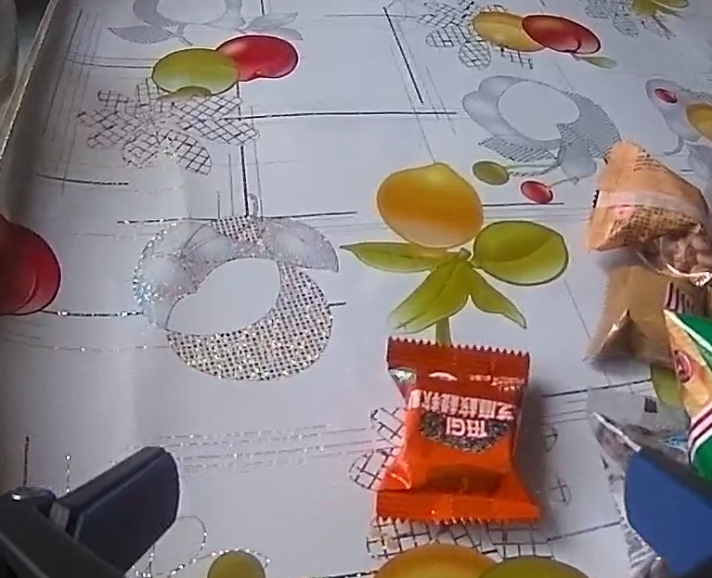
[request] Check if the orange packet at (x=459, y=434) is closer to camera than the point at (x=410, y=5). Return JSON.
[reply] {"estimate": true}
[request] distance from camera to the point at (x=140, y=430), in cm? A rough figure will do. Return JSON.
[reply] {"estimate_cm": 24}
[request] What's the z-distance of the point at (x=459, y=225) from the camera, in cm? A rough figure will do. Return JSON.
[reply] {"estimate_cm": 33}
